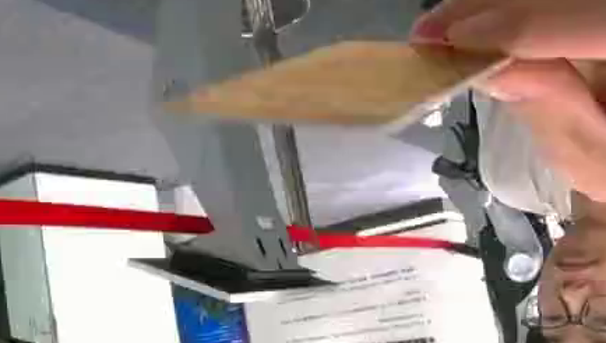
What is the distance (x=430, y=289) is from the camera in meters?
6.79

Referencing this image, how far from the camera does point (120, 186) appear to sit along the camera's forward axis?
385.9cm

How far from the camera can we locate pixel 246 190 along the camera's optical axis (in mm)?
1438

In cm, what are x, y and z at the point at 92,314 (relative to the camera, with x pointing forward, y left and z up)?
(324.4, 117.0, -79.5)

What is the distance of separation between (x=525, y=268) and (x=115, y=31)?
157.1 cm

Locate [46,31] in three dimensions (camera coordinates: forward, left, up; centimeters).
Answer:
(208.3, 87.6, 47.6)

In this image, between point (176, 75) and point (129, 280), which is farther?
point (129, 280)

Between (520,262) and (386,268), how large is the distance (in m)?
5.42

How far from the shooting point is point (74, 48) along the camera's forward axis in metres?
2.23

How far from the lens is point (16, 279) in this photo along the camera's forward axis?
321.2 centimetres

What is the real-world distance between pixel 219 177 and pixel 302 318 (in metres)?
6.32

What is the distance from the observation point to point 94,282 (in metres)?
3.33

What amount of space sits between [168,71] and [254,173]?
33.6 cm

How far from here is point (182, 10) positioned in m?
1.53

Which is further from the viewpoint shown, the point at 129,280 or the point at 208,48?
the point at 129,280

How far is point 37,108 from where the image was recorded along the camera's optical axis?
8.688 feet

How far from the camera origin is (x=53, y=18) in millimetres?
2020

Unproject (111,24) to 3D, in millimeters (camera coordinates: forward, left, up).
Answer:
(2123, 665, 505)

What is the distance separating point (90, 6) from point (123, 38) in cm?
24.3

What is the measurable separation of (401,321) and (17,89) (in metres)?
5.41
